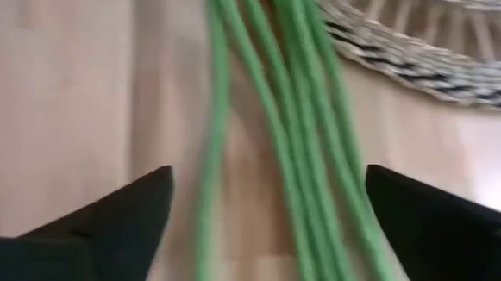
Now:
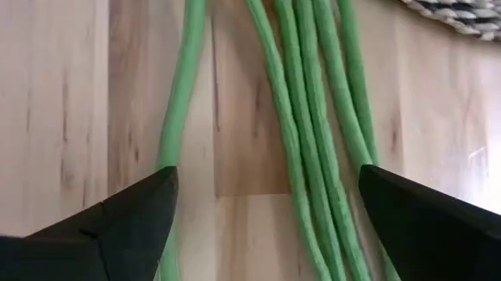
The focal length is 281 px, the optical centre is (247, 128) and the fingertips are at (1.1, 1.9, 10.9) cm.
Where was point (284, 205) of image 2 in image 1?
[288, 266]
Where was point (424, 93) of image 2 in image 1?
[413, 156]
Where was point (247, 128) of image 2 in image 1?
[254, 195]
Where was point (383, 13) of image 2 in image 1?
[369, 85]
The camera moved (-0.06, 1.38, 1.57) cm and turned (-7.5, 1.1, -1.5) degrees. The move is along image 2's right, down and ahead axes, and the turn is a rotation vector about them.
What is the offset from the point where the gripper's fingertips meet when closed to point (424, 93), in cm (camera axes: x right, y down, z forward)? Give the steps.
In image 1: (413, 156)
Lens distortion: small
Corrected for the turn = (413, 156) rotated by (7.5, -1.1, 1.5) degrees = (405, 123)
Parallax in y = 123 - 93 = 30 px
Pixels from centre = 123 - 128 = -5 px
Depth = (focal length * move down - pixels from centre * move ahead) / parallax = (281 * 1.38 - (-5) * 1.57) / 30 = (387.78 - (-7.85)) / 30 = 395.63 / 30 = 13.2 cm
Right of the camera = (x - centre x) * depth / focal length = (424 - 247) * 13.2 / 281 = 8.3 cm
Down from the camera = (y - centre y) * depth / focal length = (93 - 128) * 13.2 / 281 = -1.6 cm
Offset = (right, down, depth) - fingertips = (8.3, -1.6, 13.2) - (1.1, 1.9, 10.9) = (7.2, -3.5, 2.3) cm
Would the fingertips close on that exact spot? no
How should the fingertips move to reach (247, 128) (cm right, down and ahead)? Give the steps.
In image 1: (254, 195)
Lens distortion: small
Corrected for the turn = (254, 195) rotated by (7.5, -1.1, 1.5) degrees = (247, 157)
Parallax in y = 157 - 128 = 29 px
Pixels from centre = 157 - 128 = 29 px
Depth = (focal length * move down - pixels from centre * move ahead) / parallax = (281 * 1.38 - 29 * 1.57) / 29 = (387.78 - 45.53) / 29 = 342.25 / 29 = 11.8 cm
Right of the camera = (x - centre x) * depth / focal length = (247 - 247) * 11.8 / 281 = 0.0 cm
Down from the camera = (y - centre y) * depth / focal length = (128 - 128) * 11.8 / 281 = 0.0 cm
Offset = (right, down, depth) - fingertips = (0.0, 0.0, 11.8) - (1.1, 1.9, 10.9) = (-1.1, -1.9, 0.9) cm
Would the fingertips close on that exact spot? maybe
